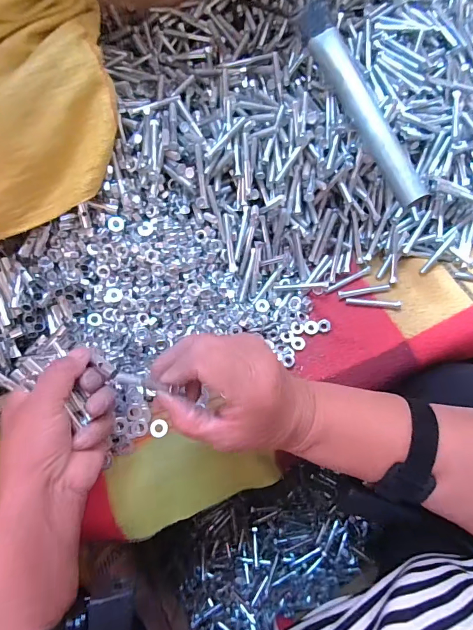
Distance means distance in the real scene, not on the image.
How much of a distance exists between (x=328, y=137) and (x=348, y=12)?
16.4 cm

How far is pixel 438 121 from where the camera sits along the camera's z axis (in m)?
0.399

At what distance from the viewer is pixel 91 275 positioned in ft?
1.253

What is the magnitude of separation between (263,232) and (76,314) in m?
0.208

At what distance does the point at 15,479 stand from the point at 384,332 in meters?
0.346

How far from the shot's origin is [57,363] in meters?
0.293

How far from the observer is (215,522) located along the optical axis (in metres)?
0.642

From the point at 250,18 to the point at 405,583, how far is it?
57.5 cm

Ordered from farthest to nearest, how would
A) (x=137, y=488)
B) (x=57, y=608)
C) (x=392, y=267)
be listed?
(x=392, y=267) → (x=137, y=488) → (x=57, y=608)

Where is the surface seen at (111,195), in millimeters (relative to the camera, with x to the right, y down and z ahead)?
(-117, -111, 362)

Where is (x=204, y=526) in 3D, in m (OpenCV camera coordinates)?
(-0.055, 0.366, 0.647)

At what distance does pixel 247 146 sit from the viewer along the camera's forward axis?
0.372m

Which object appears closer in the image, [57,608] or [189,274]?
[57,608]

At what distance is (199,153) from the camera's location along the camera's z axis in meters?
0.362

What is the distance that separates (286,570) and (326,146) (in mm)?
595

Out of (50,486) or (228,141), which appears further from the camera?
(228,141)

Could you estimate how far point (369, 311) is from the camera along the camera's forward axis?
1.326 ft

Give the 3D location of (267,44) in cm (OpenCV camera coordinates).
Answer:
(3.6, -30.5, 43.3)

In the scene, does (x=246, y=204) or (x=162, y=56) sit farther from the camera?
(x=162, y=56)

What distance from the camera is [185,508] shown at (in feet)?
1.216

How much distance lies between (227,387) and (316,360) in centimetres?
18.0

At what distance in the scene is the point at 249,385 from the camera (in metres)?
0.232

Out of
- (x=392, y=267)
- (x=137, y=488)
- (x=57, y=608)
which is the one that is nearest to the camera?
(x=57, y=608)
